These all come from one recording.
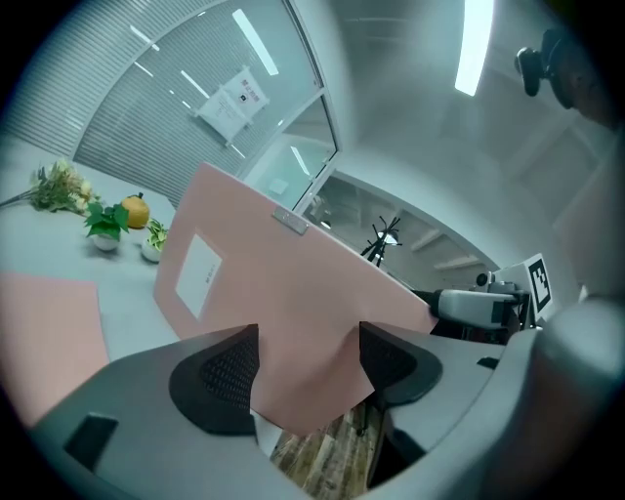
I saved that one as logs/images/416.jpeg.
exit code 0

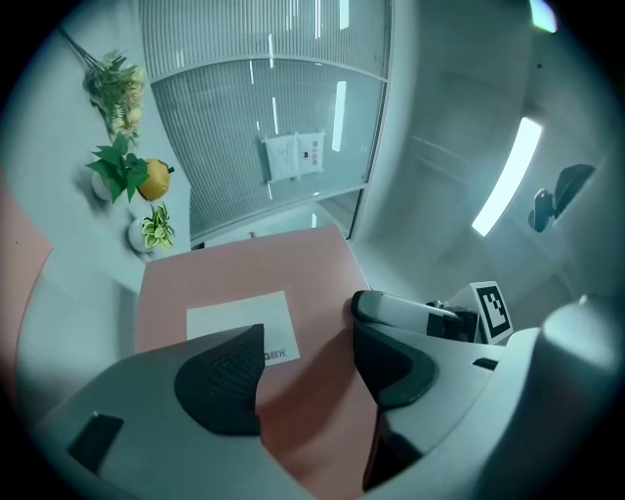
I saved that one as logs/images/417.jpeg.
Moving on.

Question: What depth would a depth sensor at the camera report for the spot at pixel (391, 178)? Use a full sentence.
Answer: From the lens, the spot at pixel (391, 178) is about 67.8 in away.

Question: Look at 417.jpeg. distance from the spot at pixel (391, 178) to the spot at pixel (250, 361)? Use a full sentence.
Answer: In the real scene, the spot at pixel (391, 178) and the spot at pixel (250, 361) are separated by 89.0 in, point to point.

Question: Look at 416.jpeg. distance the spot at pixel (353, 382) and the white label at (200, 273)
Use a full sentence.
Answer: The 3D distance between the spot at pixel (353, 382) and the white label at (200, 273) comes to 6.0 in.

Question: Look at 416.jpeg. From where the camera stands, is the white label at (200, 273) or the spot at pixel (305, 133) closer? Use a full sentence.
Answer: Between the white label at (200, 273) and the spot at pixel (305, 133), the lens is nearest to the white label at (200, 273).

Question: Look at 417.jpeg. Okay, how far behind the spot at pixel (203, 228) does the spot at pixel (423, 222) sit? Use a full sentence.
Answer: The depth gap between the spot at pixel (203, 228) and the farther spot at pixel (423, 222) is 38.8 in.

